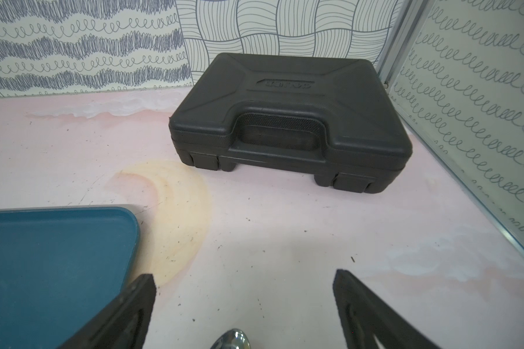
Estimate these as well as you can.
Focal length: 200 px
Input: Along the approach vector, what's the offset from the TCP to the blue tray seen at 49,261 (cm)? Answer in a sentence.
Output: The approach-axis offset between the TCP and the blue tray seen at 49,261 is 6.1 cm.
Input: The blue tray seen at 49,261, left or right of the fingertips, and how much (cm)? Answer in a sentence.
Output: To line the gripper up with the blue tray seen at 49,261, it needs to move 17.6 cm to the left.
